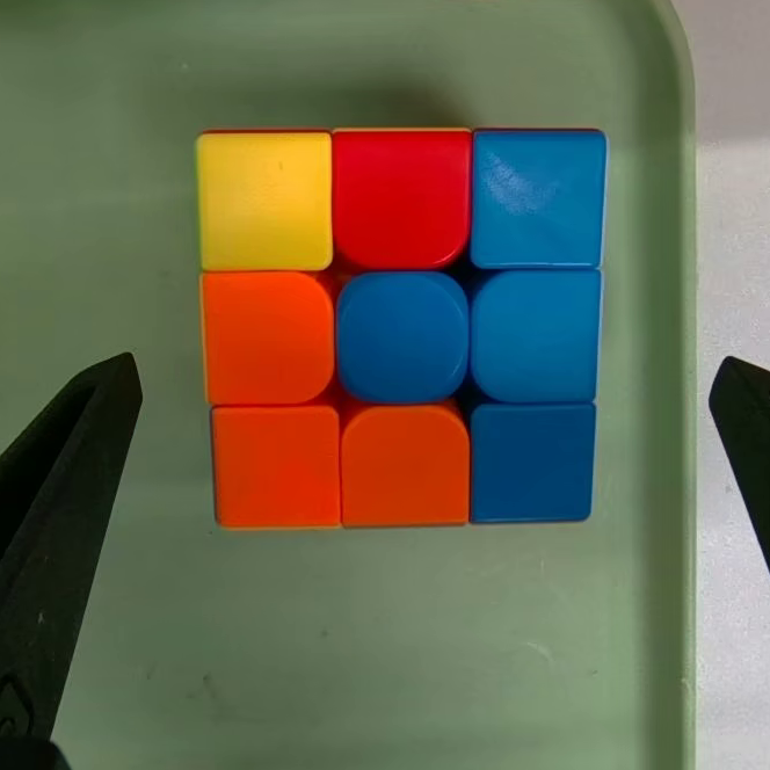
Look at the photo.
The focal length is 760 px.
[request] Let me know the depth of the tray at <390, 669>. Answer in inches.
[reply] 6.9 in.
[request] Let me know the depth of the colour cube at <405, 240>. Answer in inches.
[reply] 4.0 in.
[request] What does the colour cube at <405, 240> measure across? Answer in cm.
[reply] It measures about 5.5 cm.
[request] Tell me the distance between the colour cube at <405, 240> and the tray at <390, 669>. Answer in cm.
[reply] That's roughly 11.1 cm.
